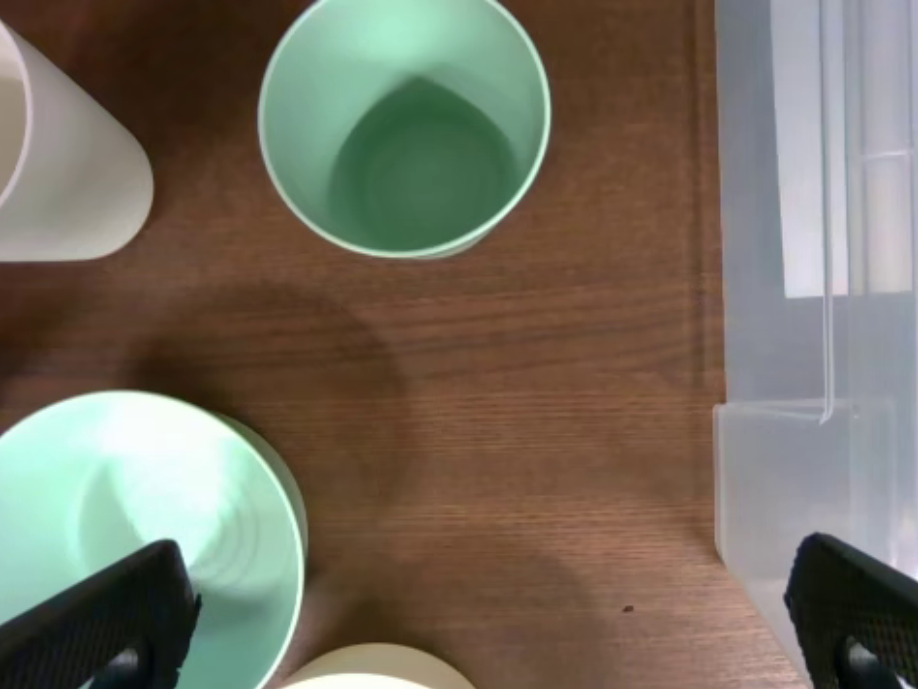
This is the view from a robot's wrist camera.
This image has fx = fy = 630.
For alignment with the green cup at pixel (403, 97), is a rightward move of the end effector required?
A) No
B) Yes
A

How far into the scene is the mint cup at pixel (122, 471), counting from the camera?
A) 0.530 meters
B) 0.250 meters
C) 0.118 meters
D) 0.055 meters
B

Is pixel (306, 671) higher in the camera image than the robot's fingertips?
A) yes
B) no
B

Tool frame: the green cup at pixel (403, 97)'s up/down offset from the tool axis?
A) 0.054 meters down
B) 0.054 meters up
B

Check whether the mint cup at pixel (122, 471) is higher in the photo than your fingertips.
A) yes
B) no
A

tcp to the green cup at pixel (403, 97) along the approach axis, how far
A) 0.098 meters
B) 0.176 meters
B

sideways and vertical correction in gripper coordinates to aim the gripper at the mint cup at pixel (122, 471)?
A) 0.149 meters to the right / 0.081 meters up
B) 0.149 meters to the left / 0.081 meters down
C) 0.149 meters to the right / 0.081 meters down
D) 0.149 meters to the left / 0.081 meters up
B

